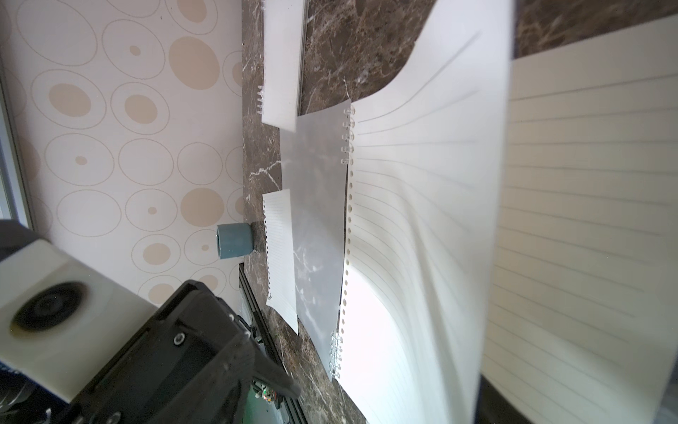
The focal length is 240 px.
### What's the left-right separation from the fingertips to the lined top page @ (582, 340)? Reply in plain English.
I need to move sideways to line up with the lined top page @ (582, 340), and the move is 3.8 inches to the right.

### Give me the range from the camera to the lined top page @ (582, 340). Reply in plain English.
In camera coordinates, the lined top page @ (582, 340) has a depth of 3.7 inches.

